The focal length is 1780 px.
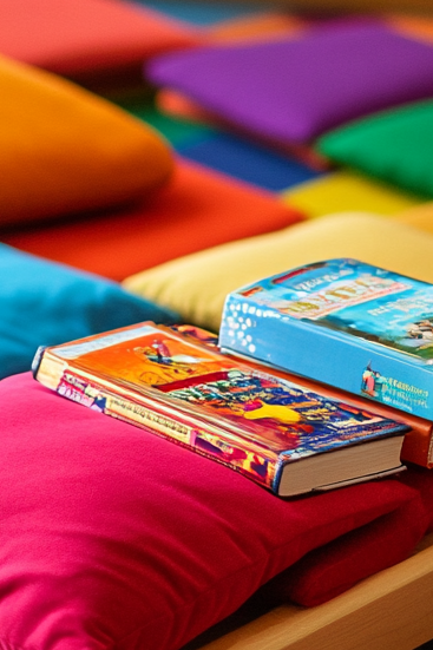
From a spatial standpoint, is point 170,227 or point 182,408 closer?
point 182,408

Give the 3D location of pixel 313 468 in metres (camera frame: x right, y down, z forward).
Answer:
(0.09, 0.13, 1.63)

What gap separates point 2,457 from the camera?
63.3 inches

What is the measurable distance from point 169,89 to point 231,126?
7.6 inches

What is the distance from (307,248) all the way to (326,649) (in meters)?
0.83

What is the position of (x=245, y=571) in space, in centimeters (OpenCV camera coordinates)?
(2, 21, 154)

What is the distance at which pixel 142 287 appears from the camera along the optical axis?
2328mm

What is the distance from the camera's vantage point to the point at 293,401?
1725mm

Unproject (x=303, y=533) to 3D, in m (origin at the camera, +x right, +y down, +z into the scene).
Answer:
(0.08, 0.18, 1.60)

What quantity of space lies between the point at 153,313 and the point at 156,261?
314 millimetres

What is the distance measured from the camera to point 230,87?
339 cm

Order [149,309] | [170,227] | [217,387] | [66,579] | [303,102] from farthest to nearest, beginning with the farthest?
[303,102]
[170,227]
[149,309]
[217,387]
[66,579]

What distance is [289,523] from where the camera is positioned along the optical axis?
1.59m

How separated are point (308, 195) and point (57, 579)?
1664 mm

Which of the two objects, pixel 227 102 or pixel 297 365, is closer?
pixel 297 365

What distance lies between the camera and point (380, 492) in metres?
1.68

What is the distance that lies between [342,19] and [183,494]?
10.0ft

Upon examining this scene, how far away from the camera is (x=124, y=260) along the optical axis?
2.51 metres

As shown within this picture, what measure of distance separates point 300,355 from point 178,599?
14.8 inches

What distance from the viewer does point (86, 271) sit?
2.45m

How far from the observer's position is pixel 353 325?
1.78m

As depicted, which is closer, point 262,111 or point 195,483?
point 195,483

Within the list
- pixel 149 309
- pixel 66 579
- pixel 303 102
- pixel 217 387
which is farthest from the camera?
pixel 303 102
